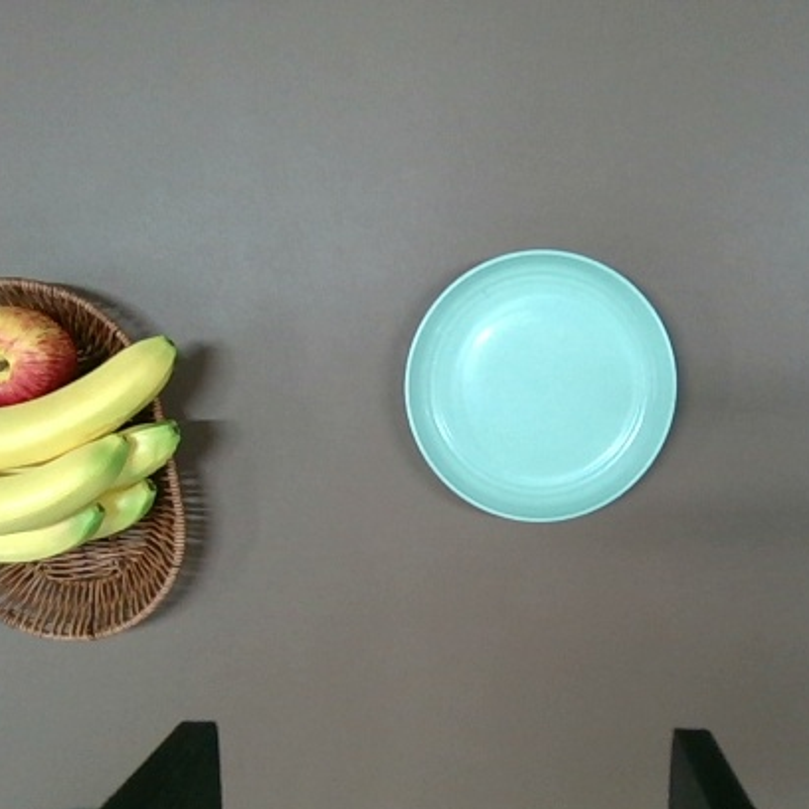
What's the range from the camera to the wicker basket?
Looks like 24.4 in.
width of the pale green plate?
Somewhere near 7.9 in.
